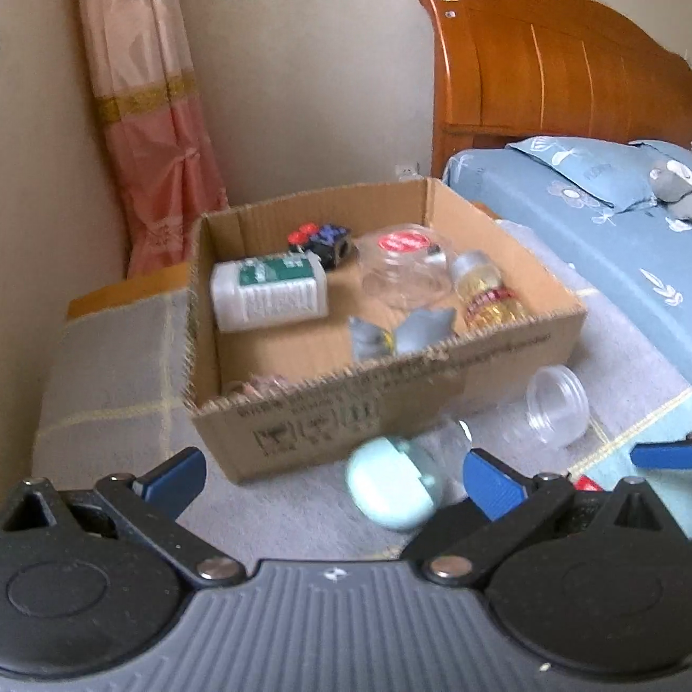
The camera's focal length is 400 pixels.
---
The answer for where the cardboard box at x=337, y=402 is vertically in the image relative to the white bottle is down.
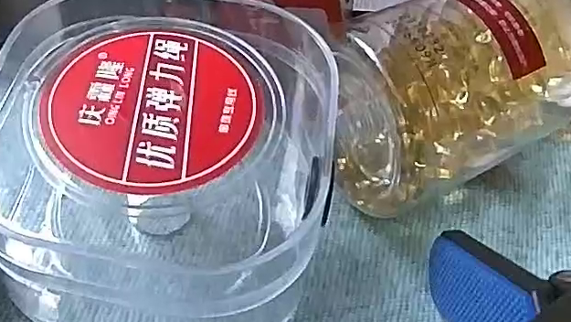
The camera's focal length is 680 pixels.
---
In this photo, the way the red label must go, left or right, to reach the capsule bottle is right.
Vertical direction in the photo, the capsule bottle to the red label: down.
